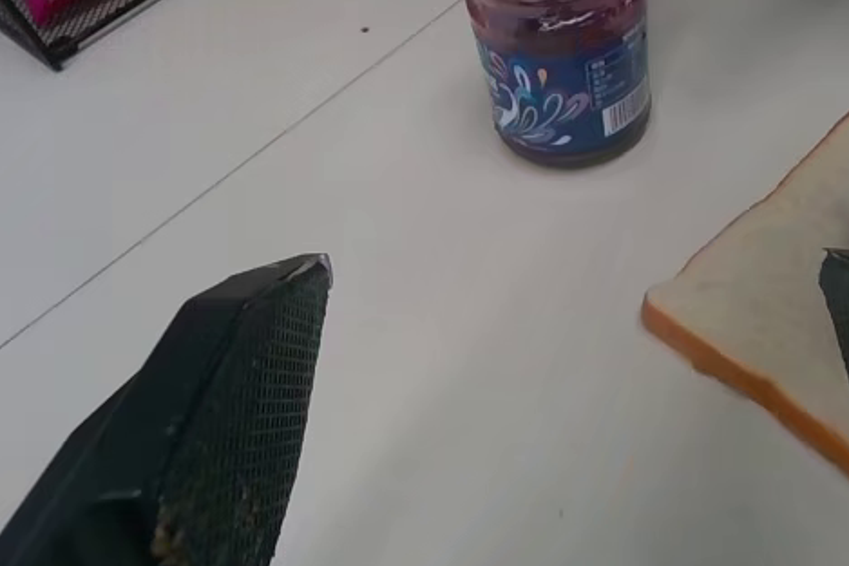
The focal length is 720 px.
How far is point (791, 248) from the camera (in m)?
0.221
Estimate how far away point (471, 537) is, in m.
0.184
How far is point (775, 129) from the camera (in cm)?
26.1
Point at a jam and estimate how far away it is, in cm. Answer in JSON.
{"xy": [560, 28], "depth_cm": 21.7}
